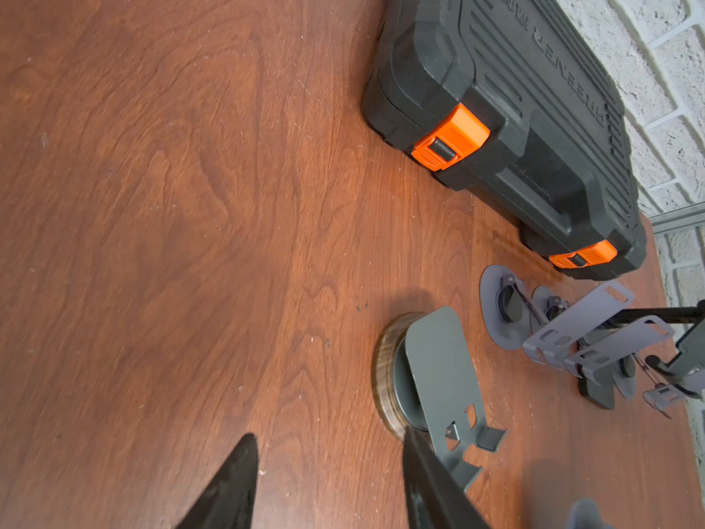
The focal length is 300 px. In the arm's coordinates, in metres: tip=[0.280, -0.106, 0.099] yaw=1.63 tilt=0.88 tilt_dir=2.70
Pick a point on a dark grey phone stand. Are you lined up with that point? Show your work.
Dark grey phone stand: at (438, 370)
Where the gripper would land if it went straight down: (253, 407)
Offset right in the picture ≈ 0.121 m
Offset up in the picture ≈ 0.017 m
Picture right, in the arm's axes = (cos(yaw), sin(yaw)) = (cos(1.63), sin(1.63)) = (-0.059, 0.998)
Picture up, in the arm's axes = (-sin(yaw), cos(yaw)) = (-0.998, -0.059)
Move = offset right · picture right + offset up · picture up = 0.121 · (-0.059, 0.998) + 0.017 · (-0.998, -0.059) = (-0.024, 0.120) m
Target = tip + move = (0.280, -0.106) + (-0.024, 0.120) = (0.256, 0.014) m
Distance to move = √((-0.024)² + 0.120²) = 0.122 m
Lined up (within 0.02 m)? 0.122 ≥ 0.02, so no
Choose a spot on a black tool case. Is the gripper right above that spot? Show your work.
Black tool case: at (535, 114)
Where the gripper would land if it went straight down: (253, 407)
Offset right in the picture ≈ 0.217 m
Offset up in the picture ≈ 0.224 m
Picture right, in the arm's axes = (cos(yaw), sin(yaw)) = (cos(1.63), sin(1.63)) = (-0.059, 0.998)
Picture up, in the arm's axes = (-sin(yaw), cos(yaw)) = (-0.998, -0.059)
Move = offset right · picture right + offset up · picture up = 0.217 · (-0.059, 0.998) + 0.224 · (-0.998, -0.059) = (-0.236, 0.203) m
Target = tip + move = (0.280, -0.106) + (-0.236, 0.203) = (0.044, 0.097) m
Distance to move = √((-0.236)² + 0.203²) = 0.311 m
Lined up (within 0.02 m)? 0.311 ≥ 0.02, so no
